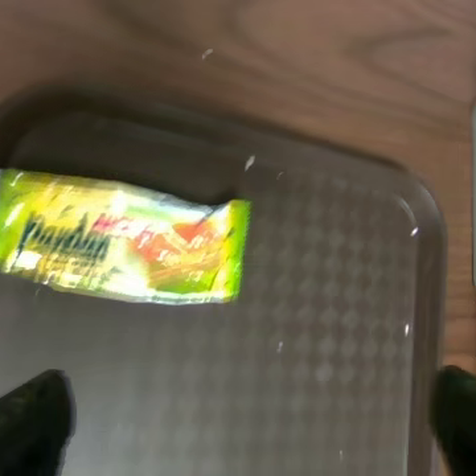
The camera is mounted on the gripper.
(1) Which direction, right or left, do you sweep the yellow-green wrapper to get it closer to the gripper, as the camera sees it?
Solution: right
(2) When the gripper slides sideways to push the yellow-green wrapper, which side of the gripper leads, right or left, from the camera's view?
Solution: left
